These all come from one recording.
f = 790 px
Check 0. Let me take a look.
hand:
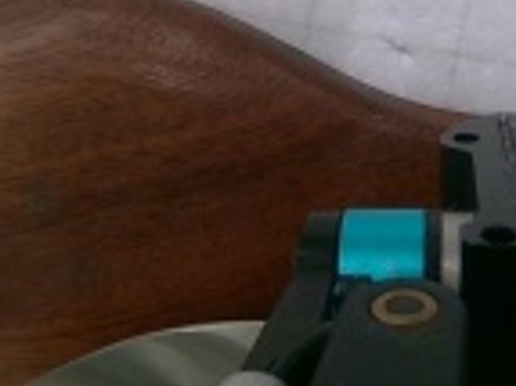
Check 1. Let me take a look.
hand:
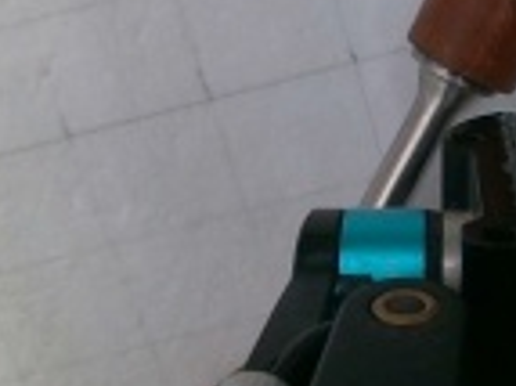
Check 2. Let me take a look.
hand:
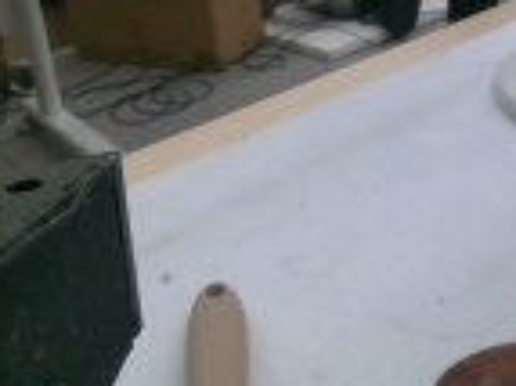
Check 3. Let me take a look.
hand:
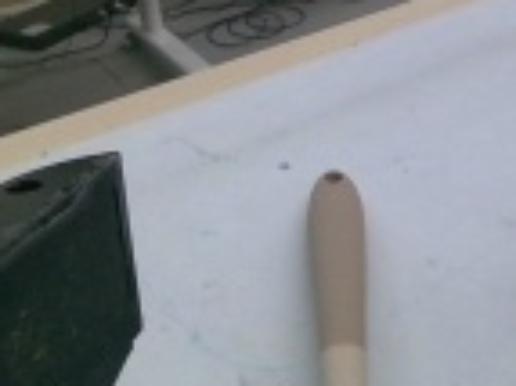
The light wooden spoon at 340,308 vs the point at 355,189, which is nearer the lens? The light wooden spoon at 340,308.
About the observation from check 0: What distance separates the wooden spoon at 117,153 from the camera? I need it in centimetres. Roughly 12.2 centimetres.
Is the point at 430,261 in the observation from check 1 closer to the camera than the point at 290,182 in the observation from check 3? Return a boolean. True
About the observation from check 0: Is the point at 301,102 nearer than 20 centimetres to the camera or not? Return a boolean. True
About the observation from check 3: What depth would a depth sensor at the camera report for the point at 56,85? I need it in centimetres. Roughly 205.1 centimetres.
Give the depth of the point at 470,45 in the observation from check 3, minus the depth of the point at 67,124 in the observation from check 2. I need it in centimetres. -151.0 centimetres.
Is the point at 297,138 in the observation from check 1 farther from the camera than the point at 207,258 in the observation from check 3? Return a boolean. False
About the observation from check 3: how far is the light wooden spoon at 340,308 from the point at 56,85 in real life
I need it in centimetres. Roughly 188.7 centimetres.
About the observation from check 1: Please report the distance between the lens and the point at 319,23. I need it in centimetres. Roughly 12.6 centimetres.
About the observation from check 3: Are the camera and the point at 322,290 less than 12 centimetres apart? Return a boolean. False
